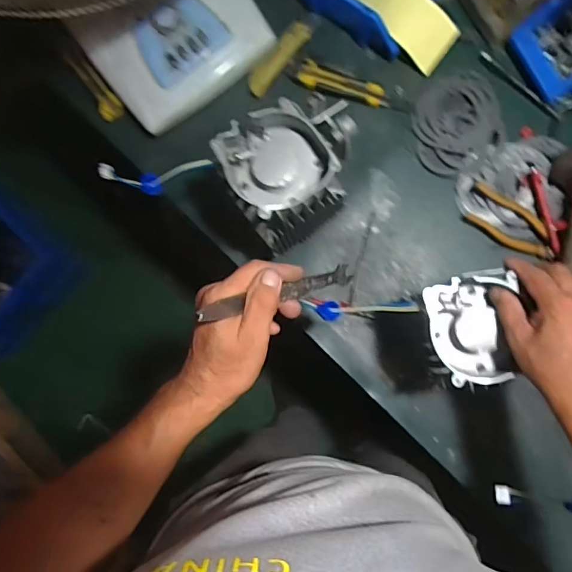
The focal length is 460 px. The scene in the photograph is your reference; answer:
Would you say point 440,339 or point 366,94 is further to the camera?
point 366,94

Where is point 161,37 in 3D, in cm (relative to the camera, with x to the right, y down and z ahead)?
(-17.9, -35.6, 69.1)

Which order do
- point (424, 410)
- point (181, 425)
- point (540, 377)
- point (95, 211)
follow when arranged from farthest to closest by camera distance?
point (95, 211), point (424, 410), point (540, 377), point (181, 425)

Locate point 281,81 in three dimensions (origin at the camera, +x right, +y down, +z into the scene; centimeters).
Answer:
(-0.5, -31.4, 73.1)

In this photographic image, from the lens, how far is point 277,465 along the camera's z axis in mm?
452

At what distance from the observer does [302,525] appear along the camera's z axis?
300 millimetres

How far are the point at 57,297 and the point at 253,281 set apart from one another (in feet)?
3.837

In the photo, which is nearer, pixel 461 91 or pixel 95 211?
pixel 461 91

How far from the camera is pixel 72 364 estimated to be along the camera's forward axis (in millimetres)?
1433

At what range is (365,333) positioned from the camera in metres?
0.696

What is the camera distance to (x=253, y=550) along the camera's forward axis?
0.244m

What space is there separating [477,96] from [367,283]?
1.063 feet

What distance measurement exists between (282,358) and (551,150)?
84.3cm

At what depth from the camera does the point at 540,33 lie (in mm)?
687

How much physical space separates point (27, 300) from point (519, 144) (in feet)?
4.107

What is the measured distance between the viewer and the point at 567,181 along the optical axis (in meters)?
0.650

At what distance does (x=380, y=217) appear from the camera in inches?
27.84

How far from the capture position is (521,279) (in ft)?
1.552

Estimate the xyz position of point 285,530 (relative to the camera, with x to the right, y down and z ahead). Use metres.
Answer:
(0.000, 0.157, 0.291)

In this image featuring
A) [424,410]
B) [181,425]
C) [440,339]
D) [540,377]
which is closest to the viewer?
[181,425]

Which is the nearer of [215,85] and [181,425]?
[181,425]

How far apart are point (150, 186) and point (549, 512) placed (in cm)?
71.3

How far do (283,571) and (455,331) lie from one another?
34.4cm
